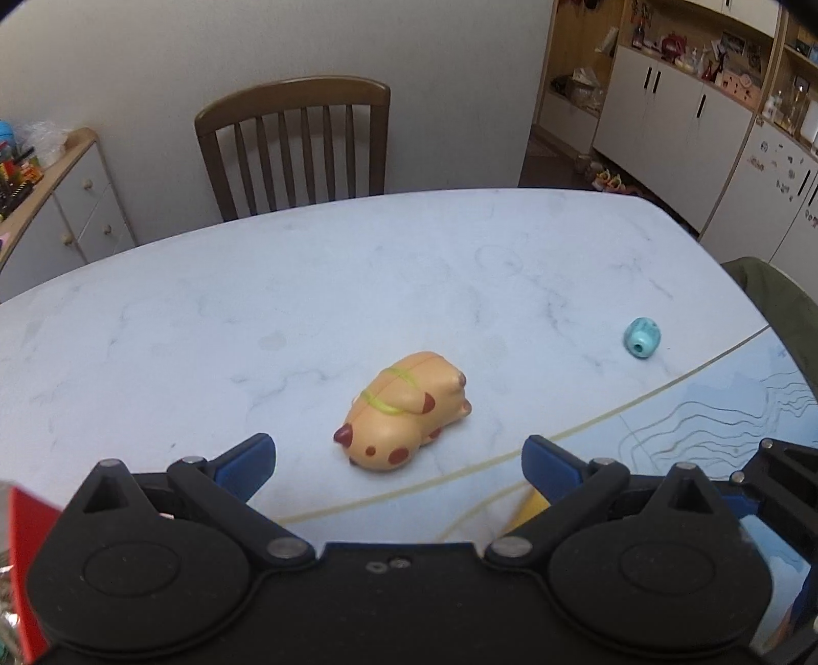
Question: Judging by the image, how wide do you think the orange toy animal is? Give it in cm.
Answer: around 4.4 centimeters

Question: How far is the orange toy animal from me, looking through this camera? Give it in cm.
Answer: around 19.1 centimeters

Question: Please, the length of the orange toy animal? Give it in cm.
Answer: around 7.3 centimeters

